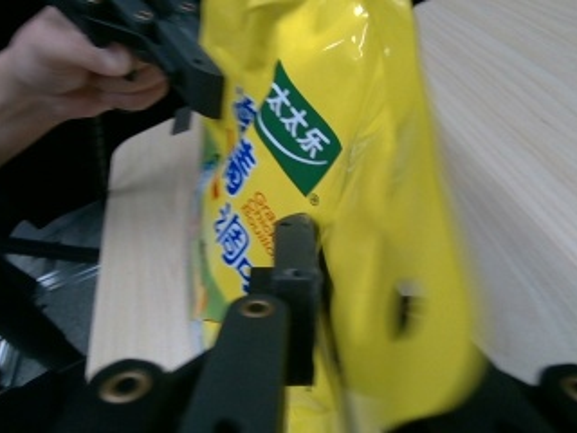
(1) please estimate depth for the spot at pixel (x=525, y=190)
Use cm. Digits only.
Solution: 23.5
(2) the spot at pixel (x=98, y=53) vs the spot at pixel (x=240, y=231), which is further away
Solution: spot at pixel (x=98, y=53)
(3) Depth estimate for the spot at pixel (x=69, y=278), please. Use cm. Digits only.
Solution: 132.2
(4) For this image, is the camera closer to the spot at pixel (x=183, y=396) or not, when compared with the spot at pixel (x=2, y=327)? Reply YES or NO.
Solution: YES
(5) depth of the spot at pixel (x=76, y=44)
Use cm. Digits only.
Solution: 19.8
